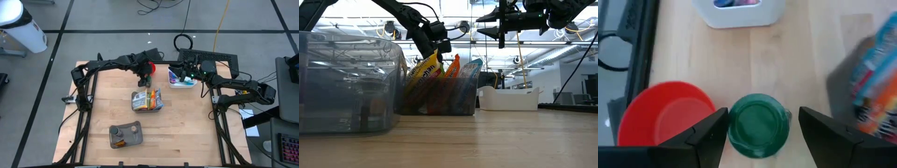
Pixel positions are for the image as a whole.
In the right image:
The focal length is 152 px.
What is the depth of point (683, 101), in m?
0.203
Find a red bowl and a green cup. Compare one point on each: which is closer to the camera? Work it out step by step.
Red bowl: pixel (663, 116), depth ≈ 20.0 cm
Green cup: pixel (758, 124), depth ≈ 9.8 cm
Comparison: 9.8 < 20.0
Closer to the camera: green cup
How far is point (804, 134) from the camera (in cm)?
9.9
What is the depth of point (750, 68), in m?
0.213
